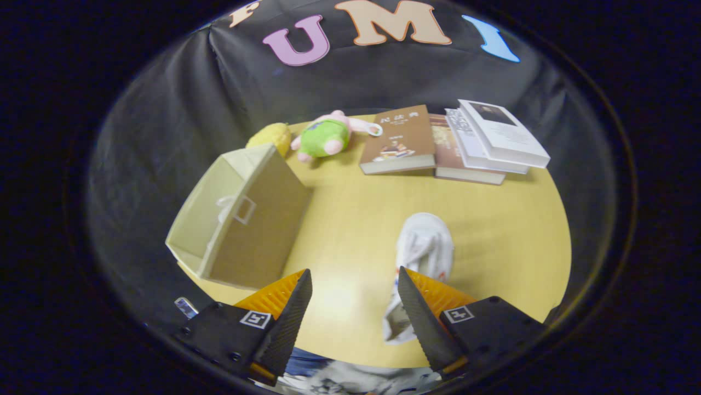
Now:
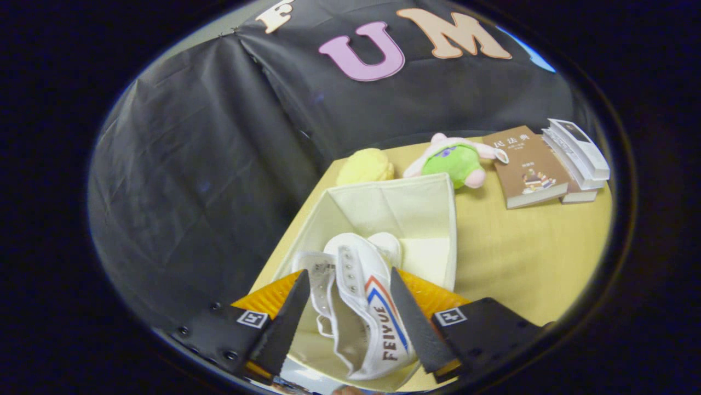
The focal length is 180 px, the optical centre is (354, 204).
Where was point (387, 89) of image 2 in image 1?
[313, 72]
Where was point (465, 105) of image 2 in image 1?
[381, 86]
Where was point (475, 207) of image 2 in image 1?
[339, 170]
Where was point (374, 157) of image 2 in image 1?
[273, 130]
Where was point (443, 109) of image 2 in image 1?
[359, 89]
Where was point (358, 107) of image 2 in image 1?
[285, 86]
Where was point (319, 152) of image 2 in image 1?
[250, 124]
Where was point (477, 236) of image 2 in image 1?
[327, 193]
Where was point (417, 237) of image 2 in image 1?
hidden
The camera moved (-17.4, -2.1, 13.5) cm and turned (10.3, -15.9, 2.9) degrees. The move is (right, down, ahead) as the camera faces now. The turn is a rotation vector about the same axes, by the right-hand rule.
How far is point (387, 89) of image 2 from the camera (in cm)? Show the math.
In image 1: (313, 72)
Lens distortion: too large to triangulate
Depth ≈ 56.3 cm
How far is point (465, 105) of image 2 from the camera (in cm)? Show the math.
In image 1: (381, 86)
Lens distortion: too large to triangulate
Depth ≈ 49.4 cm
